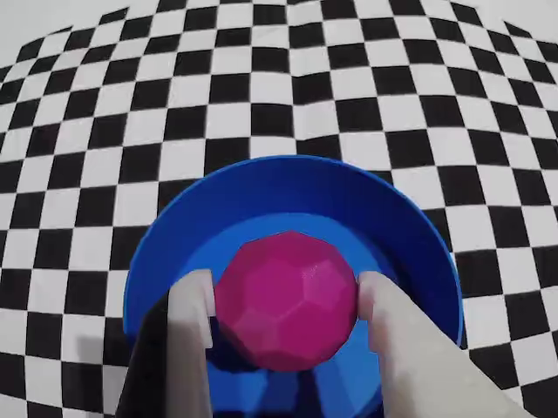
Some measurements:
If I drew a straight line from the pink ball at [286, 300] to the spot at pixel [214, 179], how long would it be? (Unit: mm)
54 millimetres
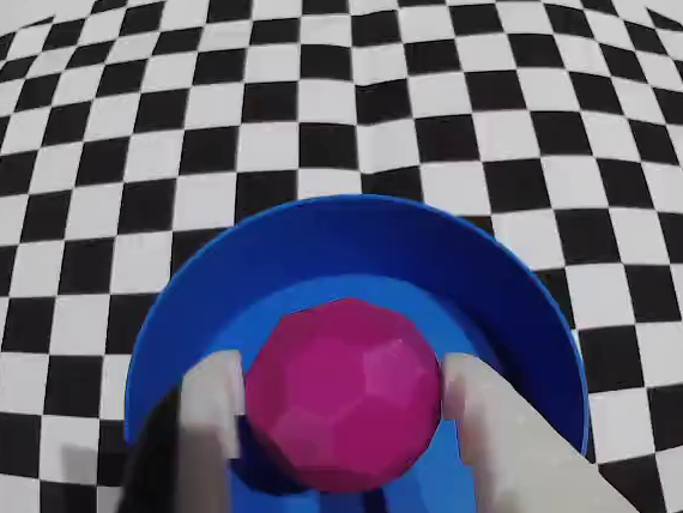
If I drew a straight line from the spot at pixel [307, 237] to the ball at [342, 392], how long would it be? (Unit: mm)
63 millimetres
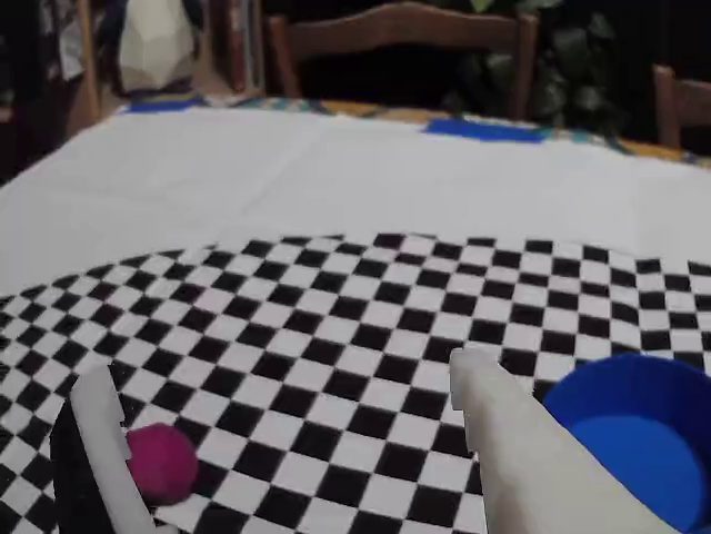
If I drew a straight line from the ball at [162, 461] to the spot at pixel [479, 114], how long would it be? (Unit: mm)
925 millimetres
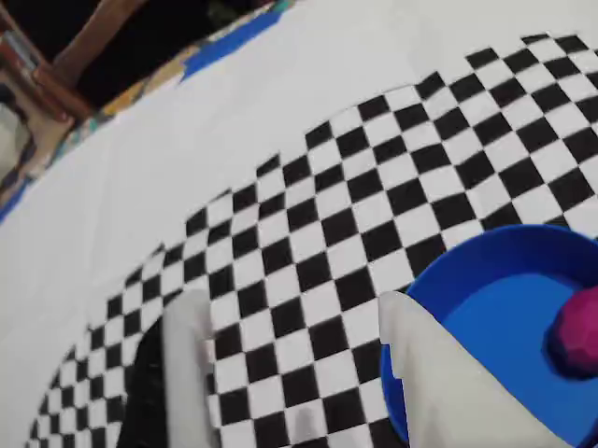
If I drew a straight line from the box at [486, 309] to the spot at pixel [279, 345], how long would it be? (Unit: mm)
107 millimetres
